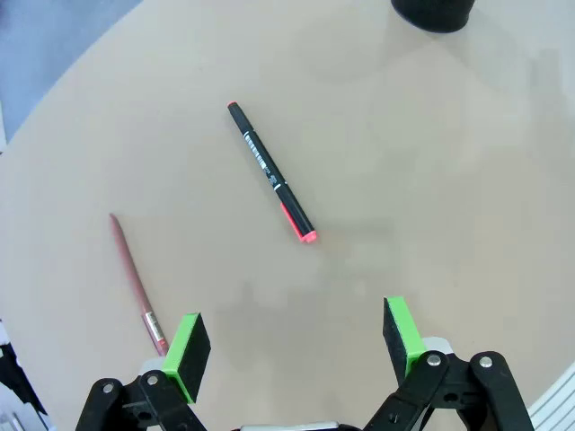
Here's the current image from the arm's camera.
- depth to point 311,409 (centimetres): 24
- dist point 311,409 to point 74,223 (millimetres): 290
